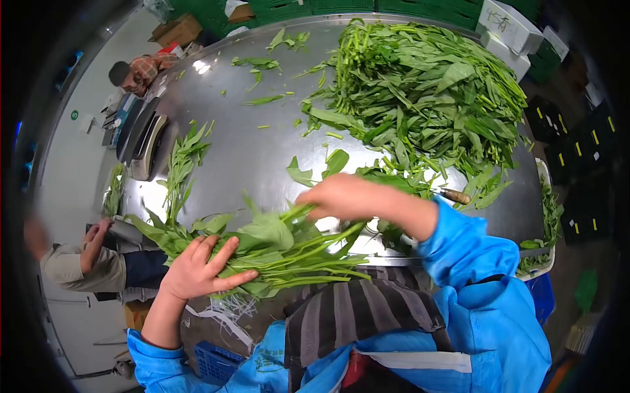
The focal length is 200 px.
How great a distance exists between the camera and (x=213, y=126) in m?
0.679

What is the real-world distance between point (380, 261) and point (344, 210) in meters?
0.237

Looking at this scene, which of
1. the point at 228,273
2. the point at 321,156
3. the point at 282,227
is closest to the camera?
the point at 228,273

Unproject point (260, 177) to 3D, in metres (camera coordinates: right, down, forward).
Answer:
(-0.176, -0.068, 0.585)

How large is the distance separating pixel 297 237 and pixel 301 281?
0.079 meters

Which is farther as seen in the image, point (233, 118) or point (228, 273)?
point (233, 118)

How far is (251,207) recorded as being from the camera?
469mm

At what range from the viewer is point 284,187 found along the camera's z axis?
560 millimetres

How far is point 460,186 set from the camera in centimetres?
46.0

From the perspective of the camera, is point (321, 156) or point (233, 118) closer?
point (321, 156)

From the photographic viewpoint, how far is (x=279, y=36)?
73.1cm

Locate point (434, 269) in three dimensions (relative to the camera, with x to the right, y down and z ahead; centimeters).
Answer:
(18.0, 10.8, 26.5)

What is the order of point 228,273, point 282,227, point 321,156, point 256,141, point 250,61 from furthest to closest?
point 250,61 → point 256,141 → point 321,156 → point 282,227 → point 228,273

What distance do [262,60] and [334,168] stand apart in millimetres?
625

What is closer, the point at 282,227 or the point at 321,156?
the point at 282,227

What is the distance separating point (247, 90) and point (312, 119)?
341 mm

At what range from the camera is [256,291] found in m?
0.258

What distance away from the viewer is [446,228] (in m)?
0.227

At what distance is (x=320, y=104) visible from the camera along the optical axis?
1.948 ft

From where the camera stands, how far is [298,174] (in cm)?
55.8

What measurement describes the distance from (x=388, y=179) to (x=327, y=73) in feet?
1.511

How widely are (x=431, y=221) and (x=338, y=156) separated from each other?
1.166ft

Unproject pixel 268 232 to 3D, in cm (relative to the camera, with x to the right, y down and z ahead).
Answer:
(-7.2, 4.7, 27.6)
